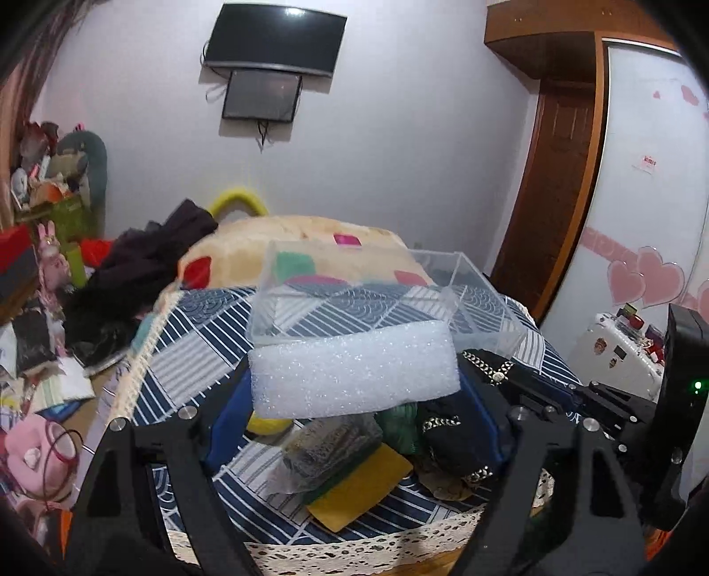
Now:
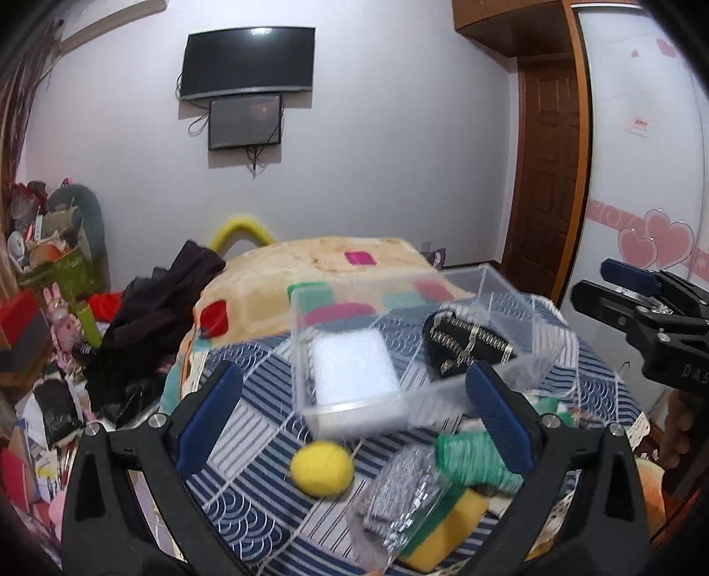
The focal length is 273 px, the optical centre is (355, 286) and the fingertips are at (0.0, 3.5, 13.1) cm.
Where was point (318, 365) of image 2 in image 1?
[282, 317]
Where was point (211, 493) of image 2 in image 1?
[155, 417]
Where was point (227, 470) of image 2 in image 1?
[174, 397]
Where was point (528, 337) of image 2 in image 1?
[495, 329]
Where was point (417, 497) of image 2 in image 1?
[346, 449]
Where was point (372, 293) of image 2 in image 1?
[350, 269]
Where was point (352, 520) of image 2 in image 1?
[280, 463]
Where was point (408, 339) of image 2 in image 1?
[374, 308]
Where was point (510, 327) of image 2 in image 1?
[478, 317]
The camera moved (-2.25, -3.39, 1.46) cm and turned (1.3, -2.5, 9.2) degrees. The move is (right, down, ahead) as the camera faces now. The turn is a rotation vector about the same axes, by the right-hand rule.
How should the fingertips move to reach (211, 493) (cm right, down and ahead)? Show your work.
Match in image 1: (155, 417)
Lens distortion: too large to triangulate
Depth: about 15.9 cm
Right of the camera: about -12.4 cm
Down from the camera: about 17.9 cm
From the fingertips = (right, down, depth) - fingertips = (-12.4, 17.9, 15.9) - (0.0, 3.5, 13.1) = (-12.4, 14.4, 2.8) cm
Between the fingers? no
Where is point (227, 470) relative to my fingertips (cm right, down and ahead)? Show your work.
Match in image 1: (174, 397)
Lens distortion: too large to triangulate
Depth: about 18.3 cm
Right of the camera: about -11.5 cm
Down from the camera: about 16.5 cm
From the fingertips = (right, down, depth) - fingertips = (-11.5, 16.5, 18.3) - (0.0, 3.5, 13.1) = (-11.5, 13.0, 5.2) cm
Between the fingers? no
